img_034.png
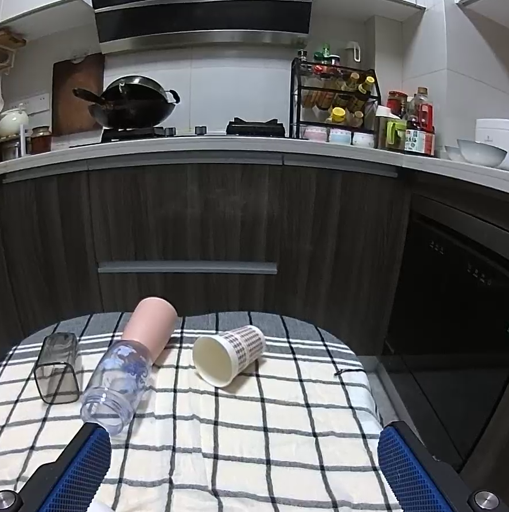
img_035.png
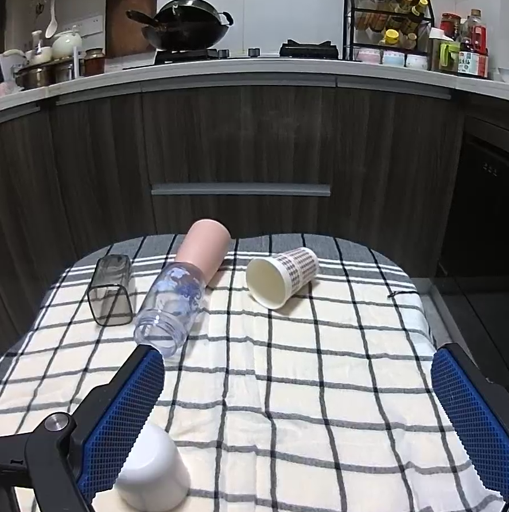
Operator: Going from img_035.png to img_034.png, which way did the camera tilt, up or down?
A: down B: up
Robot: B
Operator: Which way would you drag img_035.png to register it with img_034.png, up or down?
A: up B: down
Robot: B
